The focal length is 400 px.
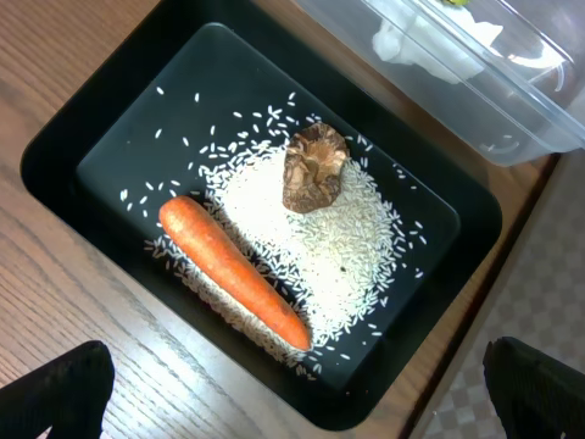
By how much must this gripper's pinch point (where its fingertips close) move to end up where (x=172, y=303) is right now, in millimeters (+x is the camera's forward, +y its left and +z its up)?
(169, 81, -22)

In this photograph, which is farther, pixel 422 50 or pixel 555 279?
pixel 555 279

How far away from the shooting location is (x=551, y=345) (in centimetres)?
28.8

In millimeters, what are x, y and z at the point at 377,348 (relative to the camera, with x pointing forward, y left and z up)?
(281, -61, -92)

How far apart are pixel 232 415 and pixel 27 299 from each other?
0.166m

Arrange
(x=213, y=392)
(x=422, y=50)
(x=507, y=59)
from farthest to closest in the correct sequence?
1. (x=507, y=59)
2. (x=213, y=392)
3. (x=422, y=50)

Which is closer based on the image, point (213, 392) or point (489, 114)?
point (489, 114)

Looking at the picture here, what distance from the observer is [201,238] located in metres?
0.257

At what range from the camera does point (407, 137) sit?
271 mm

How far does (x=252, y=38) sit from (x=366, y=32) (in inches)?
3.31

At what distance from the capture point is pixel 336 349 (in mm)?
282

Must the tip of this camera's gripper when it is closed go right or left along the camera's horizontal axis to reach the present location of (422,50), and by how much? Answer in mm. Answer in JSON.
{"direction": "right", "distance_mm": 78}

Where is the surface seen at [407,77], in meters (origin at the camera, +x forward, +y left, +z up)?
(0.278, -0.082, 0.101)

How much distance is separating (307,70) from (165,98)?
10.7 centimetres

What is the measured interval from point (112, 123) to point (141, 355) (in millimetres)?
167

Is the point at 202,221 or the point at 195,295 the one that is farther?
the point at 195,295

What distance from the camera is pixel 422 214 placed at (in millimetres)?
293

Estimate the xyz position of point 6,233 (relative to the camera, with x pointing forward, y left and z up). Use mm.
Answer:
(283, 203, -10)

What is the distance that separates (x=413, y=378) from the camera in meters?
0.284

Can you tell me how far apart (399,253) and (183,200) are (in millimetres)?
157

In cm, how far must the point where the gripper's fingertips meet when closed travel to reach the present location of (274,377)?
18.9

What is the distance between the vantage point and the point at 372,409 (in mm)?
240

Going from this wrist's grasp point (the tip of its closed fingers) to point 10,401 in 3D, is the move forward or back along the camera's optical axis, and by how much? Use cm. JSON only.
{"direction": "back", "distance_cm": 3.0}

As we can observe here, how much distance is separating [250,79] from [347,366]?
22.2 centimetres

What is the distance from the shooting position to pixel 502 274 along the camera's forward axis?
291mm

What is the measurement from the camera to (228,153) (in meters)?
0.290

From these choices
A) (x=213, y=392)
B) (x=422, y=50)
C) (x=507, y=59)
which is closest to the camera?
(x=422, y=50)
